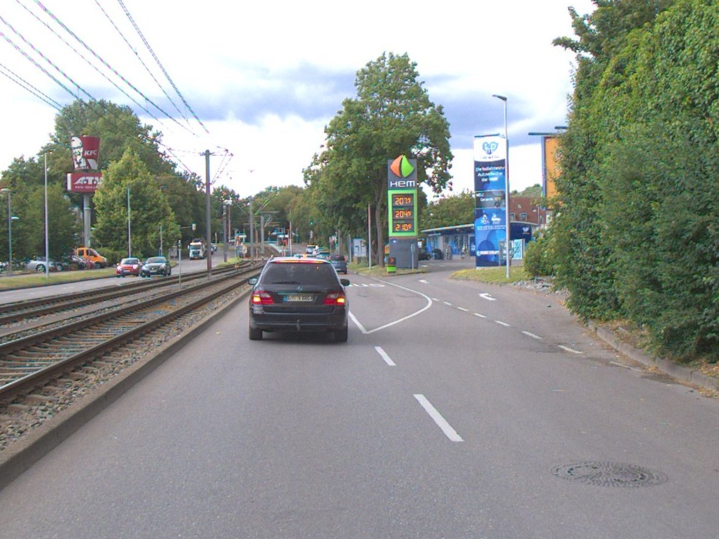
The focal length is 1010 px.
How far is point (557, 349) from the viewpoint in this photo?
1776 cm

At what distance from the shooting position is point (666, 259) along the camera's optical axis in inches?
519

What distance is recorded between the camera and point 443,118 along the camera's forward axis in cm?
7395

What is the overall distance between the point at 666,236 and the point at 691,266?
1.57 ft

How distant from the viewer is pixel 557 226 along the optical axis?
2225cm

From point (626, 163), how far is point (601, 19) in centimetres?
791

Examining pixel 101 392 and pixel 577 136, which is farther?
pixel 577 136

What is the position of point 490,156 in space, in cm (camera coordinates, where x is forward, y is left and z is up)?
(5962, -773, 635)

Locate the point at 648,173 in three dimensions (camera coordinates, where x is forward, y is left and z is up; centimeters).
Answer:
(1375, -390, 123)

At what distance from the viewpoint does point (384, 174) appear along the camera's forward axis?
249ft

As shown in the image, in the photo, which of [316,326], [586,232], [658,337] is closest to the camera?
[658,337]

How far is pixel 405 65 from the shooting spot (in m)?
73.3

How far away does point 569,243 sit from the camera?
22.2 meters

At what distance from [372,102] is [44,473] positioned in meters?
67.7

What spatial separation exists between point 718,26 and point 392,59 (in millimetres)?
62279

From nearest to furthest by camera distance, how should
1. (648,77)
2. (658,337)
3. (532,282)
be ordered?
1. (658,337)
2. (648,77)
3. (532,282)

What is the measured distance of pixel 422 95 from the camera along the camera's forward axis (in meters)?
75.9

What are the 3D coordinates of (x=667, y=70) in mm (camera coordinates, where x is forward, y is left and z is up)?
(14331, -4333, 2667)

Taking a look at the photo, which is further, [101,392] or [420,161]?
[420,161]

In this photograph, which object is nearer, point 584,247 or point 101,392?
point 101,392

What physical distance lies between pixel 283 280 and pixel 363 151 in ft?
189

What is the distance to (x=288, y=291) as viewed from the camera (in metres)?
16.9

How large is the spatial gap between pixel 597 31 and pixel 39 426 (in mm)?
17611
